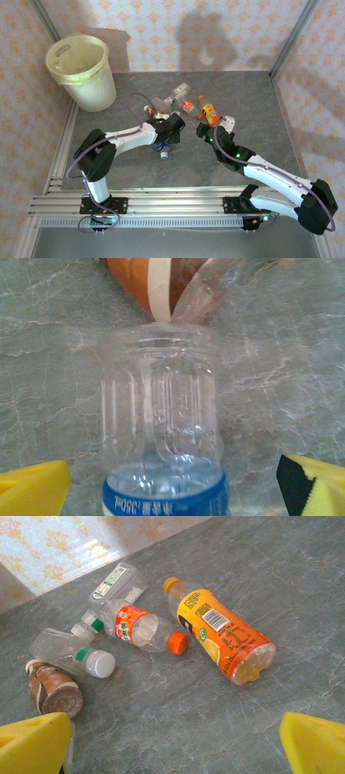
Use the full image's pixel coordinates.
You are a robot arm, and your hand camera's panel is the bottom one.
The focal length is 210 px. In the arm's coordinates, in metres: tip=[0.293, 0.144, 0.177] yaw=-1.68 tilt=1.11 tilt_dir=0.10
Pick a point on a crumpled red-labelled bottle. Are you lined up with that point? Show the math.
Crumpled red-labelled bottle: at (145, 626)
Where the gripper would land if lowered vertically: (235, 760)
Error right in the image ≈ -0.092 m
Error up in the image ≈ 0.169 m
Image right, in the arm's axes = (cos(yaw), sin(yaw)) = (cos(-1.68), sin(-1.68)) = (-0.109, -0.994)
Image up, in the arm's axes = (-sin(yaw), cos(yaw)) = (0.994, -0.109)
Move = error right × image right + error up × image up = -0.092 × (-0.109, -0.994) + 0.169 × (0.994, -0.109) = (0.178, 0.073) m
Goal = tip + move = (0.293, 0.144) + (0.178, 0.073) = (0.471, 0.217) m
Length of the move = √(0.178² + 0.073²) = 0.192 m
Lined up (within 0.02 m)? 0.192 ≥ 0.02, so no
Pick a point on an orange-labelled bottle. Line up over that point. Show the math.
Orange-labelled bottle: at (223, 631)
Where the gripper would land if lowered vertically: (235, 760)
Error right in the image ≈ 0.017 m, ignoring height (the point only appears left of the landing spot because of the viewpoint)
Error up in the image ≈ 0.119 m
Image right, in the arm's axes = (cos(yaw), sin(yaw)) = (cos(-1.68), sin(-1.68)) = (-0.109, -0.994)
Image up, in the arm's axes = (-sin(yaw), cos(yaw)) = (0.994, -0.109)
Move = error right × image right + error up × image up = 0.017 × (-0.109, -0.994) + 0.119 × (0.994, -0.109) = (0.116, -0.030) m
Goal = tip + move = (0.293, 0.144) + (0.116, -0.030) = (0.409, 0.114) m
Length of the move = √(0.116² + (-0.030)²) = 0.120 m
Already lined up (within 0.02 m)? 0.120 ≥ 0.02, so no
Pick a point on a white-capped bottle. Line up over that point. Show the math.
White-capped bottle: at (73, 655)
Where the gripper would land if lowered vertically: (235, 760)
Error right in the image ≈ -0.213 m
Error up in the image ≈ 0.146 m
Image right, in the arm's axes = (cos(yaw), sin(yaw)) = (cos(-1.68), sin(-1.68)) = (-0.109, -0.994)
Image up, in the arm's axes = (-sin(yaw), cos(yaw)) = (0.994, -0.109)
Move = error right × image right + error up × image up = -0.213 × (-0.109, -0.994) + 0.146 × (0.994, -0.109) = (0.168, 0.196) m
Goal = tip + move = (0.293, 0.144) + (0.168, 0.196) = (0.461, 0.340) m
Length of the move = √(0.168² + 0.196²) = 0.258 m
Already lined up (within 0.02 m)? 0.258 ≥ 0.02, so no
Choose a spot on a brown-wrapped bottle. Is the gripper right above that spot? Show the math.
Brown-wrapped bottle: at (54, 691)
Where the gripper would land if lowered vertically: (235, 760)
Error right in the image ≈ -0.211 m
Error up in the image ≈ 0.083 m
Image right, in the arm's axes = (cos(yaw), sin(yaw)) = (cos(-1.68), sin(-1.68)) = (-0.109, -0.994)
Image up, in the arm's axes = (-sin(yaw), cos(yaw)) = (0.994, -0.109)
Move = error right × image right + error up × image up = -0.211 × (-0.109, -0.994) + 0.083 × (0.994, -0.109) = (0.106, 0.201) m
Goal = tip + move = (0.293, 0.144) + (0.106, 0.201) = (0.399, 0.345) m
Length of the move = √(0.106² + 0.201²) = 0.227 m
Lined up (within 0.02 m)? 0.227 ≥ 0.02, so no
